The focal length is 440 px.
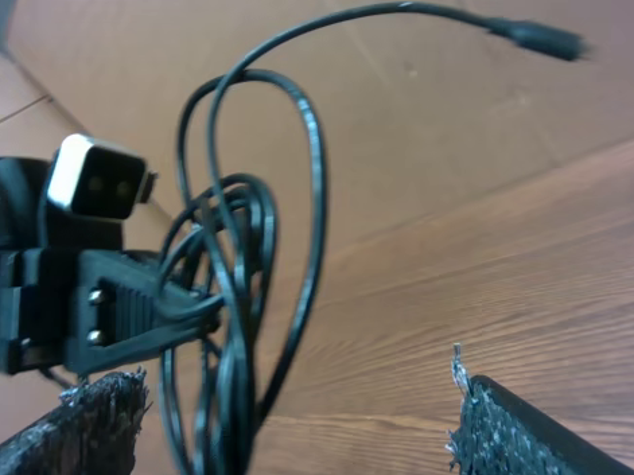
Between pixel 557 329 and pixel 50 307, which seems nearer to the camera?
pixel 50 307

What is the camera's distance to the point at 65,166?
0.235 m

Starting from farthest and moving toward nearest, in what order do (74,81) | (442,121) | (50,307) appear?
(74,81), (442,121), (50,307)

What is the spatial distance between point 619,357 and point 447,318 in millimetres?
195

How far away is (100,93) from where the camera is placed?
2.934ft

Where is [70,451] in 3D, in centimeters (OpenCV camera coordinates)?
(-3.8, 3.3, 6.6)

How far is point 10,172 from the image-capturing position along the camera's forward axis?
0.274m

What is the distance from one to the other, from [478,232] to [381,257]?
0.182 m

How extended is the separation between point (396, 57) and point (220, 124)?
1.179ft

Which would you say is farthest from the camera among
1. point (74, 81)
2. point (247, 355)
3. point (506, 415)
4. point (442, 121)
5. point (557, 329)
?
point (74, 81)

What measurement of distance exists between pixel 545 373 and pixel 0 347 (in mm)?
420

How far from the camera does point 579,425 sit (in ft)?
1.156

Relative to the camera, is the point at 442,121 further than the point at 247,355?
Yes

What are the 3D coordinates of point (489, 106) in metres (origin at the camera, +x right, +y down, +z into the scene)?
(0.235, -0.178, 0.599)

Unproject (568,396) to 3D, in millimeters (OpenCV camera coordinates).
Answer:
(214, 135, 375)

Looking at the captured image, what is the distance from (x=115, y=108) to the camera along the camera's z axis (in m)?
0.906

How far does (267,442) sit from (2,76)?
3.238 feet

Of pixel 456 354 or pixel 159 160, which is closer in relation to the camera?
pixel 456 354

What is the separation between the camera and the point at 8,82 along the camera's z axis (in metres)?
0.970

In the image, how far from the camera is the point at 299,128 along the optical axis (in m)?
0.748

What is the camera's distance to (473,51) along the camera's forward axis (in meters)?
0.561

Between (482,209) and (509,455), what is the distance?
24.66 inches

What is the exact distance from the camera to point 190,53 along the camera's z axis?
735 mm
